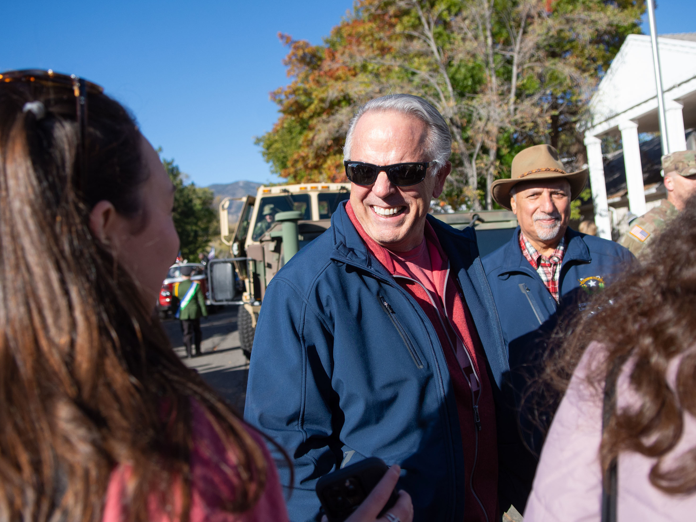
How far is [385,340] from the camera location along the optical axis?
1.69 meters

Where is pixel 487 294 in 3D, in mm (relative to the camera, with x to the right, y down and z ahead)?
(567, 135, 2102)

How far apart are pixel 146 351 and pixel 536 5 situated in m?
14.2

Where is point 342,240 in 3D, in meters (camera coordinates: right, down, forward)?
(-0.02, -0.08, 1.87)

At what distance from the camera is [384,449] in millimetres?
1624

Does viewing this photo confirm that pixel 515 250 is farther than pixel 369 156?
Yes

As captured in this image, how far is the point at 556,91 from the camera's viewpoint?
12783mm

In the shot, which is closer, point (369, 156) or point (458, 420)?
point (458, 420)

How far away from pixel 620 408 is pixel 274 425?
106 centimetres

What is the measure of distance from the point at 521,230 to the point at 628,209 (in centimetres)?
1414

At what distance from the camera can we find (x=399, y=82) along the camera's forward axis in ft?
41.1

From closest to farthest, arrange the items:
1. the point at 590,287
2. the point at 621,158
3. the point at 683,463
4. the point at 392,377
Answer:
the point at 683,463
the point at 392,377
the point at 590,287
the point at 621,158

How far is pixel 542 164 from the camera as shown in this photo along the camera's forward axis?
10.2 feet

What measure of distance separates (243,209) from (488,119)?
7.05m

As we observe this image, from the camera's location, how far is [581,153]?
16566 millimetres

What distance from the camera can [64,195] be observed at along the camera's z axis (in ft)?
2.58

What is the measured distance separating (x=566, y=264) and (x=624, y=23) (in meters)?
13.8

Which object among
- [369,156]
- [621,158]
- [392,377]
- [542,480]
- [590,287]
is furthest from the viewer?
[621,158]

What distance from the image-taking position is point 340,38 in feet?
62.0

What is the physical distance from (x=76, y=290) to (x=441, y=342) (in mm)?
1337

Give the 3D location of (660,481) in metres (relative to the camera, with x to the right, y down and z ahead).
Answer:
(0.46, 0.33, 0.76)

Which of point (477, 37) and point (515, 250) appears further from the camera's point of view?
point (477, 37)

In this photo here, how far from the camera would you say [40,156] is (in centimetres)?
78
